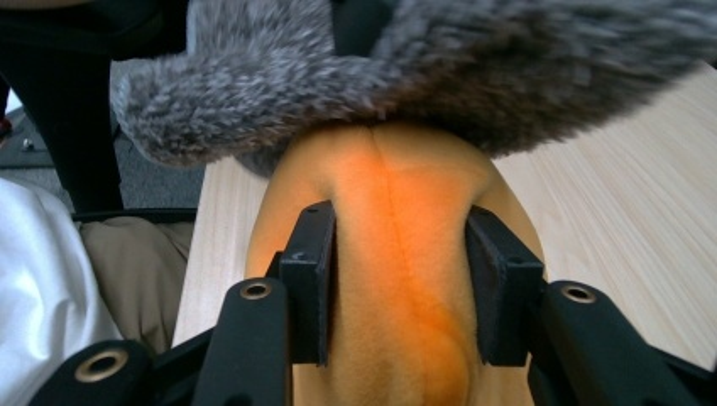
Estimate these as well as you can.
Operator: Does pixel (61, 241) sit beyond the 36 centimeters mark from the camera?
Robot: No
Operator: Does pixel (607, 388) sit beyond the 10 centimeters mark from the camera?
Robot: No
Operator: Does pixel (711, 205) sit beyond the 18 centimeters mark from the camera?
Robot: Yes
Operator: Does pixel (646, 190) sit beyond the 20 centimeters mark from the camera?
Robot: Yes
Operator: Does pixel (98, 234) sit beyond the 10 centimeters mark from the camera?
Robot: Yes
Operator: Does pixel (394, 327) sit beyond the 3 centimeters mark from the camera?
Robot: Yes
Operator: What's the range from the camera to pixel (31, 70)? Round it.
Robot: ~33 centimeters
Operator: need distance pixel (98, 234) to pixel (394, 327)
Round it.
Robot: ~32 centimeters
